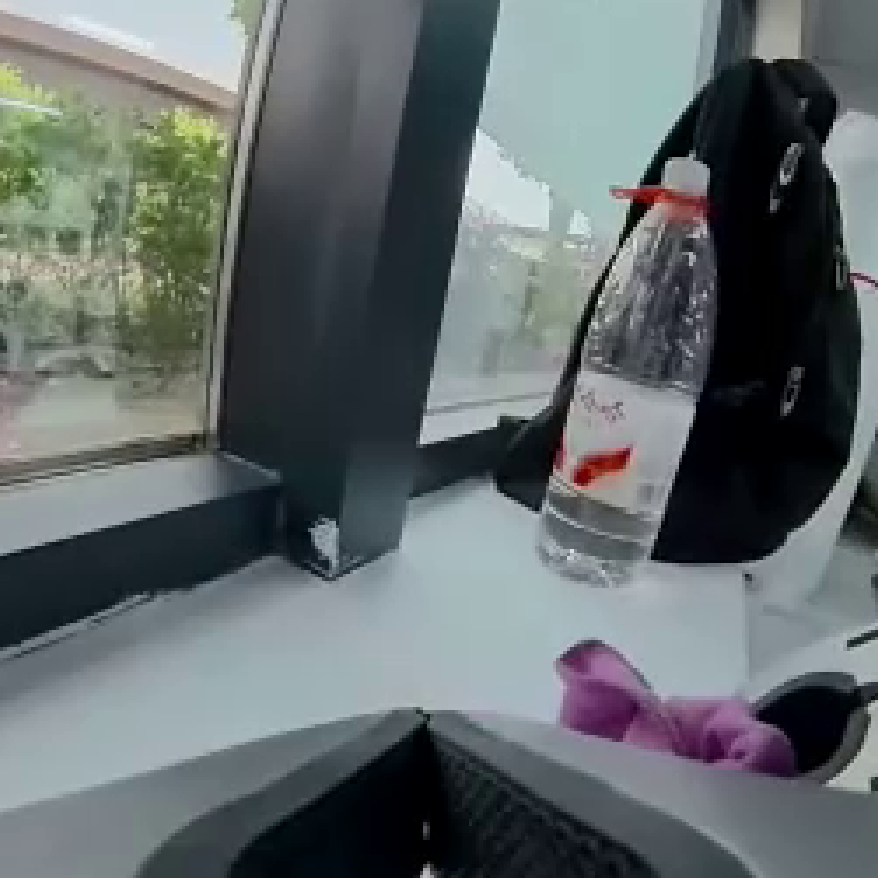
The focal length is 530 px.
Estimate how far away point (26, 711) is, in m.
0.168
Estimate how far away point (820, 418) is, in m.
0.387
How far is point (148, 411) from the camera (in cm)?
31.9
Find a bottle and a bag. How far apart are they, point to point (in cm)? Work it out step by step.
Bottle: at (631, 407), depth ≈ 34.2 cm
Bag: at (795, 288), depth ≈ 36.0 cm
Gap across the image ≈ 18.8 cm
Depth gap = 36.0 - 34.2 = 1.8 cm
Distance = √(gap across the image² + depth gap²) = √(18.8² + 1.8²) = 18.9 cm
